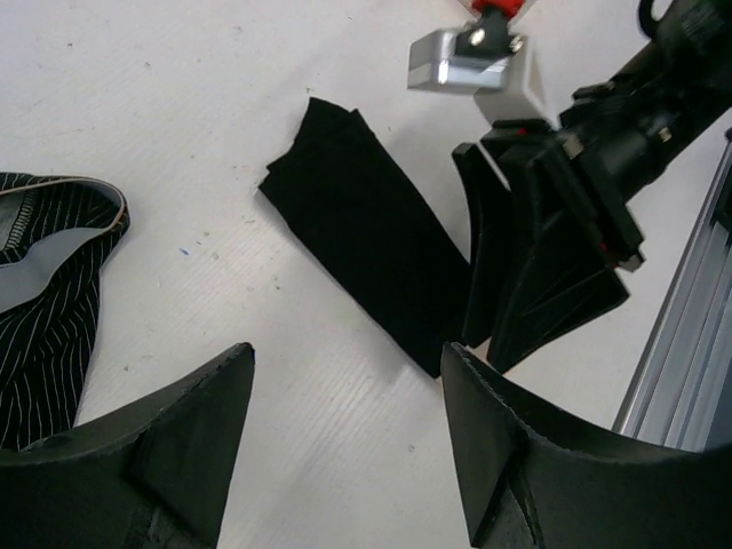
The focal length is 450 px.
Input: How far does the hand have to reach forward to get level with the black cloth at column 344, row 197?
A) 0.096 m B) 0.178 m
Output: B
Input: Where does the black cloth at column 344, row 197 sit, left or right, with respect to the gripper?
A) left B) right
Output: A
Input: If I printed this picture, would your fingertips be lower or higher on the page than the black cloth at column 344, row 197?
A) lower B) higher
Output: A
